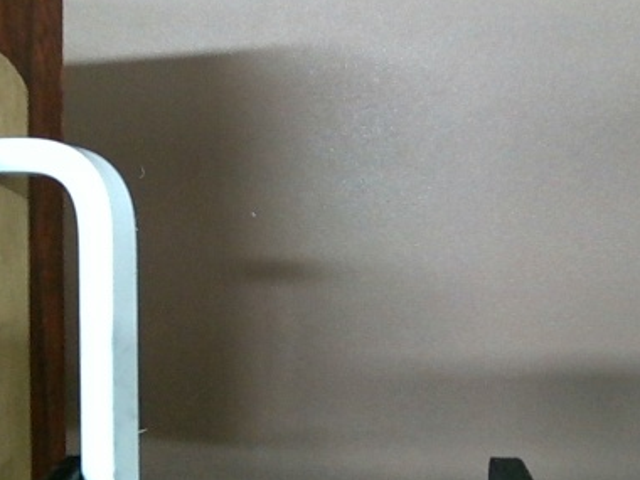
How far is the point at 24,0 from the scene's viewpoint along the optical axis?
0.170m

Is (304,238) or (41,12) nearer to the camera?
(41,12)

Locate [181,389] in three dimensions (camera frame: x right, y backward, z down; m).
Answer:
(-0.061, -0.290, 0.066)

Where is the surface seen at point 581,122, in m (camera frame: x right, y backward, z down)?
(0.103, -0.252, -0.046)

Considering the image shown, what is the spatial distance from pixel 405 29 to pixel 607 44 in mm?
80

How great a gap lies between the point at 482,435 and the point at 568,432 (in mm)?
34

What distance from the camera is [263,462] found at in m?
0.283

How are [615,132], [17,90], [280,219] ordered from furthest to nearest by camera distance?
1. [280,219]
2. [615,132]
3. [17,90]

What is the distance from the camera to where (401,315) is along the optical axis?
269 millimetres

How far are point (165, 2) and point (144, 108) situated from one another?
48mm

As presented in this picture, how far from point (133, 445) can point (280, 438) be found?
0.482 ft

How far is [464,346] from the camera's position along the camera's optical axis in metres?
0.264

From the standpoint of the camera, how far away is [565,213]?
0.835 feet

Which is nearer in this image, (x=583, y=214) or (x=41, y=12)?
(x=41, y=12)

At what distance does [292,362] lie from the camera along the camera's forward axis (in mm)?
279

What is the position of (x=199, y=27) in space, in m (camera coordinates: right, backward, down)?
(-0.052, -0.284, -0.093)

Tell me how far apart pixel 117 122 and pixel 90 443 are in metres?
0.187

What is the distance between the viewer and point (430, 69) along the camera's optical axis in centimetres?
26.4

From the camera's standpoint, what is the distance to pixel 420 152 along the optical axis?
265 millimetres

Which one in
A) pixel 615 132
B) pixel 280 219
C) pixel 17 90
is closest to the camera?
pixel 17 90

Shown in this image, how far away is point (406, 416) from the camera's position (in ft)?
0.884

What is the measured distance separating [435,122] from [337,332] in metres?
0.096

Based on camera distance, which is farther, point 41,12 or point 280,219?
point 280,219
